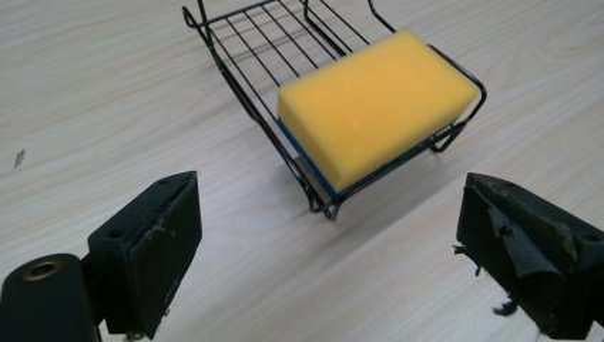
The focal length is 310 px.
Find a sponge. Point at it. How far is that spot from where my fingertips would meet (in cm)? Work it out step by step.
Where the fingertips would meet: pixel (328, 191), depth ≈ 11.4 cm
Sponge: pixel (361, 109), depth ≈ 18.2 cm
Ahead = object depth - fingertip depth = 18.2 - 11.4 = 6.8 cm
Right of the fingertips ≈ 2.5 cm
Down from the fingertips ≈ -4.4 cm
Total distance = √(ahead² + right² + down²) = √(6.8² + 2.5² + (-4.4)²) = 8.5 cm
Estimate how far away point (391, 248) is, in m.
0.212
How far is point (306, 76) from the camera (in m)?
0.193
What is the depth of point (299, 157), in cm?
24.1
